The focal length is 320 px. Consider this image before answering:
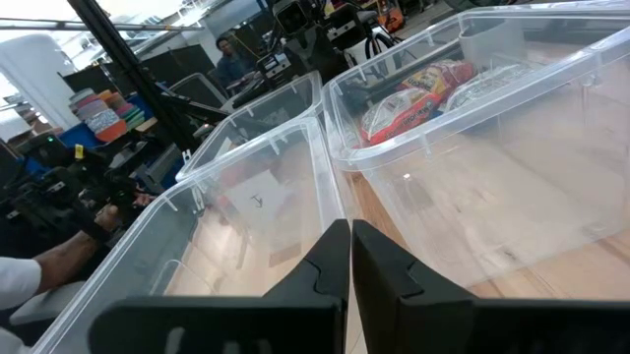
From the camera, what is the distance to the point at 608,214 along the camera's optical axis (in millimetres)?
198

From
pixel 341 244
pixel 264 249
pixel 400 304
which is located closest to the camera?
pixel 400 304

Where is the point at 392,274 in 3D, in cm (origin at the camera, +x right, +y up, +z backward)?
(1.5, -2.1, -6.5)

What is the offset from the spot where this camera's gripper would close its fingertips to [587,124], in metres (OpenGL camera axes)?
(0.134, 0.047, -0.058)

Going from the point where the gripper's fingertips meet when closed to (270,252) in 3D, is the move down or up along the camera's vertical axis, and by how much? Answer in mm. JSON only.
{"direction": "down", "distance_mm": 71}

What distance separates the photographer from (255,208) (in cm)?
34.7

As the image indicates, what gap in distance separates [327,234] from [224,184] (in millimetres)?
266

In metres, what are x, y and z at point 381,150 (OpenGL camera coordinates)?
(0.034, 0.014, -0.175)

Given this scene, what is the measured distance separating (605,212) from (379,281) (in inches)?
8.43

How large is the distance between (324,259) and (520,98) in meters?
0.142

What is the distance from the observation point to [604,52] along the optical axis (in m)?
0.147

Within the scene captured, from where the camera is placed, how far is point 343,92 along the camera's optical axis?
1.291 ft

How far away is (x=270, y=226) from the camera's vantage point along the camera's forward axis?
35.8 centimetres

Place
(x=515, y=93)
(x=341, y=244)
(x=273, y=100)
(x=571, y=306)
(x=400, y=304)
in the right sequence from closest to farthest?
1. (x=571, y=306)
2. (x=400, y=304)
3. (x=341, y=244)
4. (x=515, y=93)
5. (x=273, y=100)

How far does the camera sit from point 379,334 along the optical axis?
0.225ft

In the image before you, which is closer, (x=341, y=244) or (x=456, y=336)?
(x=456, y=336)

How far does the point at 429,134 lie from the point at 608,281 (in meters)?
0.136

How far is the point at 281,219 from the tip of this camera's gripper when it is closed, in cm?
25.4

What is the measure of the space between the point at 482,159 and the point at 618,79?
7.4 cm

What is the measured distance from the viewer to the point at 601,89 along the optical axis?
0.159 m

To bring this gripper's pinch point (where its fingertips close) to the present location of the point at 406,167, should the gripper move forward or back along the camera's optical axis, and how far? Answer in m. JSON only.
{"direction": "forward", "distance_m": 0.071}

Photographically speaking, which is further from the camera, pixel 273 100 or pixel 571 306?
pixel 273 100

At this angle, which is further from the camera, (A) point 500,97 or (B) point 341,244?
(A) point 500,97

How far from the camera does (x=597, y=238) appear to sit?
0.659 feet

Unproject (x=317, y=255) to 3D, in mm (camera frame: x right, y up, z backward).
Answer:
(-1, -19, -75)

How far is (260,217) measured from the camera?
0.352 m
